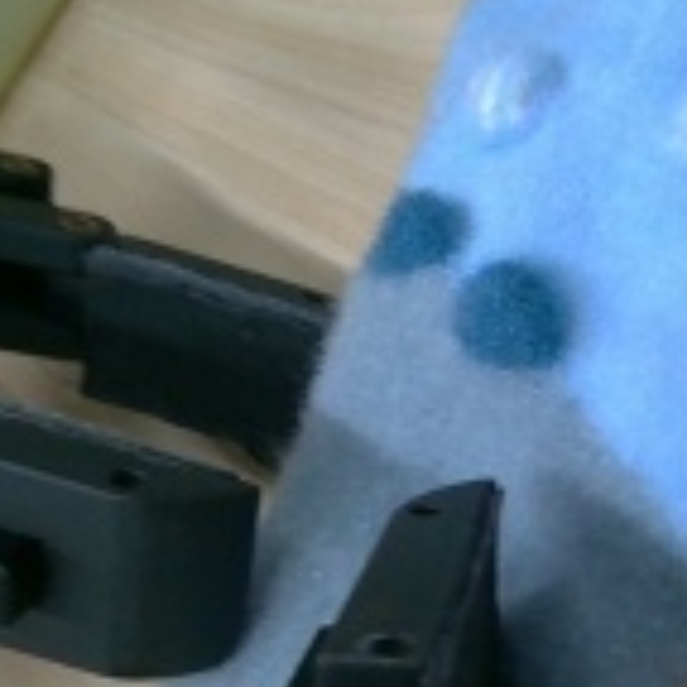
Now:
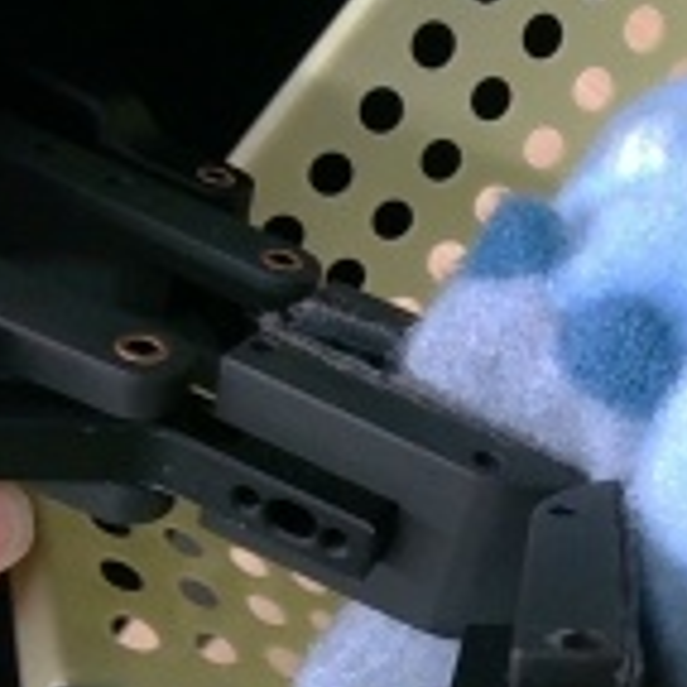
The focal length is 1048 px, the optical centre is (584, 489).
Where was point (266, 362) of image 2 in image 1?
moved
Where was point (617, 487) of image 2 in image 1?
moved
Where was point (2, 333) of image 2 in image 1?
moved
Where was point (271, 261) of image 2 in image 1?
moved
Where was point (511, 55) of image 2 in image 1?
out of view
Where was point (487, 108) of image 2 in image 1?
out of view
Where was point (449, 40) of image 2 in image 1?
out of view
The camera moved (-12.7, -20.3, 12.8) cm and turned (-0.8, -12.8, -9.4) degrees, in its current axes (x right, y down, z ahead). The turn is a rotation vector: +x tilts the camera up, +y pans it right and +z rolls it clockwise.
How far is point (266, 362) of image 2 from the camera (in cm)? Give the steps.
In image 1: it moved, so can't triangulate
Depth ≈ 11.0 cm
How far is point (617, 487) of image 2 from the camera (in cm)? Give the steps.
In image 1: it moved, so can't triangulate
Depth ≈ 10.8 cm
